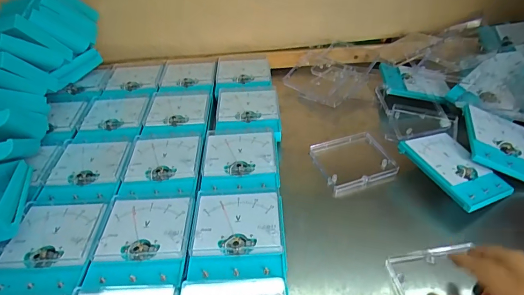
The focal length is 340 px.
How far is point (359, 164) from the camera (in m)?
0.481
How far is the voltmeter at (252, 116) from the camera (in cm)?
55.2
